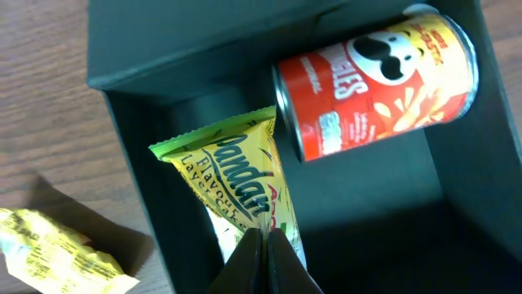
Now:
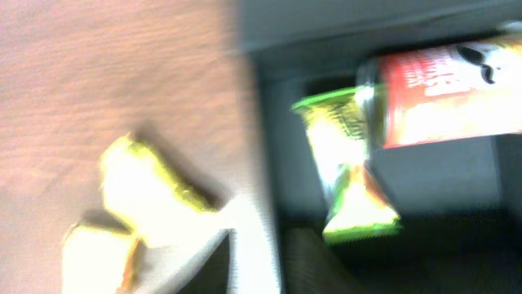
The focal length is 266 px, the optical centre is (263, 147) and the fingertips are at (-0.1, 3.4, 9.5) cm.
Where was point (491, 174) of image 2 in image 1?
[429, 166]
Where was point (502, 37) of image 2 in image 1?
[408, 23]
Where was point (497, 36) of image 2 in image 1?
[404, 21]
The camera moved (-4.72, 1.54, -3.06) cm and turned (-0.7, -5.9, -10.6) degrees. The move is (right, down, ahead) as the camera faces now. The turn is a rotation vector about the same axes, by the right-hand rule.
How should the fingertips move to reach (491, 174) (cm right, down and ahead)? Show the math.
In image 1: (429, 166)
Lens distortion: small
Without the rotation = (429, 166) rotated by (0.7, 5.9, 10.6) degrees = (463, 199)
Parallax in x = 463 − 491 = -28 px
Pixels from centre = 463 − 263 = 200 px
Depth = (focal length × move right − pixels from centre × move ahead) ÷ parallax = (266 × (-4.72) − 200 × (-3.06)) ÷ (-28) = (-1255.52 − (-612)) ÷ (-28) = -643.52 ÷ (-28) = 23.0 cm
Right of the camera ≈ 20.0 cm
Down from the camera ≈ 2.4 cm
Offset = (right, down, depth) − fingertips = (20.0, 2.4, 23.0) − (-0.1, 3.4, 9.5) = (20.1, -1.0, 13.5) cm
Would the fingertips close on that exact spot? no
